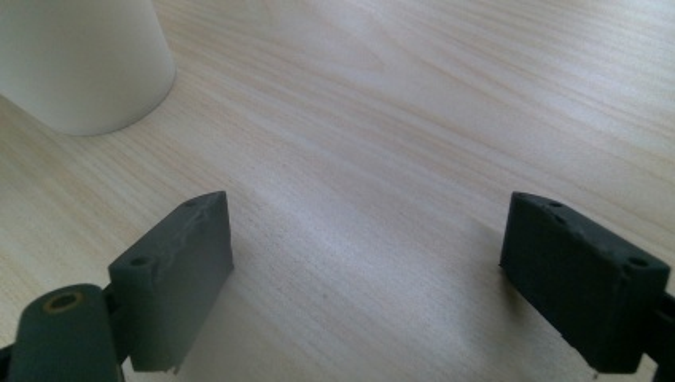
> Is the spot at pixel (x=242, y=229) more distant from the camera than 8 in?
No.
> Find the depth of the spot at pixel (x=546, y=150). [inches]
4.9 in or so.
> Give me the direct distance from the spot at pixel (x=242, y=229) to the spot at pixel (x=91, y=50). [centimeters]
About 7.1 cm apart.
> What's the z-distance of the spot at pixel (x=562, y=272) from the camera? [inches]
Approximately 2.8 in.
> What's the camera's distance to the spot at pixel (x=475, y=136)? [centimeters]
12.9 cm or so.
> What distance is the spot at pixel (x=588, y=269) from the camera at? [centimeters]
Maybe 6.5 cm.
